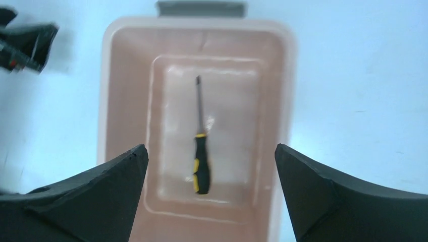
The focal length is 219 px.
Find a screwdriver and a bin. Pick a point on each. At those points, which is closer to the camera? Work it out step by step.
Screwdriver: pixel (201, 162), depth ≈ 38.5 cm
Bin: pixel (108, 101), depth ≈ 25.6 cm
Compare the depths: 25.6 < 38.5
Closer to the camera: bin
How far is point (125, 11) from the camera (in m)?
0.403
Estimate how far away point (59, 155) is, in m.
0.423
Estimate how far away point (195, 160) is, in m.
0.387
